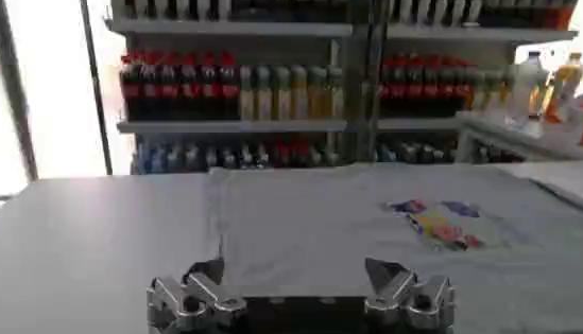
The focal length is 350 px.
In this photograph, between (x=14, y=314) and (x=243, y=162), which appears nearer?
(x=14, y=314)

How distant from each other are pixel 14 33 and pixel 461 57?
7.311ft

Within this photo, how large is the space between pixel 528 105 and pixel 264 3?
3.122 feet

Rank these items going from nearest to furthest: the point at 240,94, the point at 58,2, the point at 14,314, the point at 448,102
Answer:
the point at 14,314 → the point at 240,94 → the point at 448,102 → the point at 58,2

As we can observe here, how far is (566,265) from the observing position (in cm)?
40.4

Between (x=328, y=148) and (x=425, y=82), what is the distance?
1.569 feet

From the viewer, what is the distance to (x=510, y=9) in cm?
148.1

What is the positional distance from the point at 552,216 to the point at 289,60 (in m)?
1.339

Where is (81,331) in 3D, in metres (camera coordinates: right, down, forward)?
(-0.177, 0.138, 0.279)

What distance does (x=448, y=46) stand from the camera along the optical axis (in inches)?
70.01

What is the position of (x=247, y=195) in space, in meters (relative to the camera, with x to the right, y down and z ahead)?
(-0.069, 0.045, 0.548)

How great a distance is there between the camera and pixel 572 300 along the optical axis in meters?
0.344

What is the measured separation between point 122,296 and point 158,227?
133 mm

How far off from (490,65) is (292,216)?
180.3cm

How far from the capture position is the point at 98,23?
1711mm

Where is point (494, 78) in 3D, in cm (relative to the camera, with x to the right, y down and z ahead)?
(85.2, -37.0, 152.4)

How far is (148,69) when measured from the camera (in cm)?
126.5

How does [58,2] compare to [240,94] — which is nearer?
[240,94]

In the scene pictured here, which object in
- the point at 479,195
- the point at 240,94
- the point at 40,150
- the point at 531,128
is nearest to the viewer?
the point at 479,195

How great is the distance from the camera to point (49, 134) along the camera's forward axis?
1.843 m

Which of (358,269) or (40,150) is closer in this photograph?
(358,269)

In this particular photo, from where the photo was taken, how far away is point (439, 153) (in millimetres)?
1565

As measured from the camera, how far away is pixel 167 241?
41.7 centimetres
